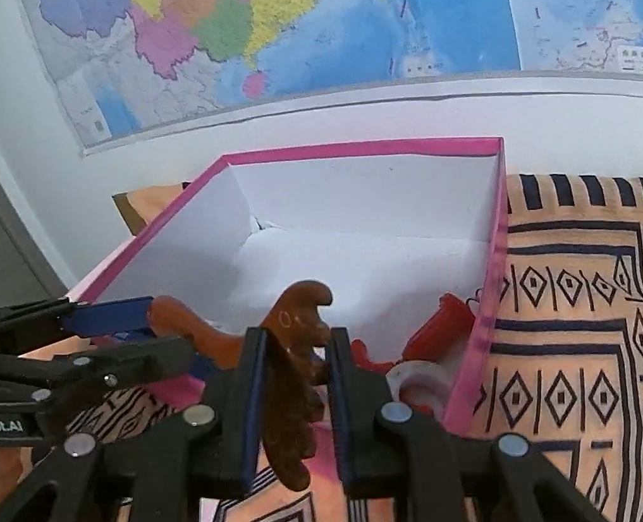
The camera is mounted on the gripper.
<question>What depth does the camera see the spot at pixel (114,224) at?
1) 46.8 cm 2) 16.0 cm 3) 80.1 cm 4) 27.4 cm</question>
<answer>3)</answer>
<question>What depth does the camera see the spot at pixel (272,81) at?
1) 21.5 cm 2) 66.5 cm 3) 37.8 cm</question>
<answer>3)</answer>
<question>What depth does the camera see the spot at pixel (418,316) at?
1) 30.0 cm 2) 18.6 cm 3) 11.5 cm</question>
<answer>1)</answer>
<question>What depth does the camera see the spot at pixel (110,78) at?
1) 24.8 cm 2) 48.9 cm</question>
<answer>2)</answer>
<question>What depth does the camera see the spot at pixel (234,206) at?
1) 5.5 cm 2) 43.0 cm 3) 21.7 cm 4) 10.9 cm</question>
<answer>2)</answer>
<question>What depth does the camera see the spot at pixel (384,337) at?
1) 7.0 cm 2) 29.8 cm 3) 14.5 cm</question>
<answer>2)</answer>
